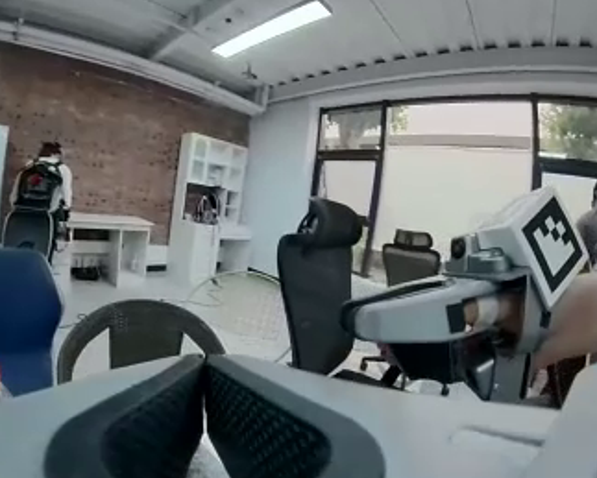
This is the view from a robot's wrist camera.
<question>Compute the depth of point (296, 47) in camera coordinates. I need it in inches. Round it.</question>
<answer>109 in.</answer>
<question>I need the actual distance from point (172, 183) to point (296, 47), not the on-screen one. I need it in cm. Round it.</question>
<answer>231 cm.</answer>
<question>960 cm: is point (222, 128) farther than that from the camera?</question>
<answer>No.</answer>
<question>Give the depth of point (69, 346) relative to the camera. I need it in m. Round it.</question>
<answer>0.64 m.</answer>
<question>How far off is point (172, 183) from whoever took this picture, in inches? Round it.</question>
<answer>133 in.</answer>
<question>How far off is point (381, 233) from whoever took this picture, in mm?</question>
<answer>3525 mm.</answer>
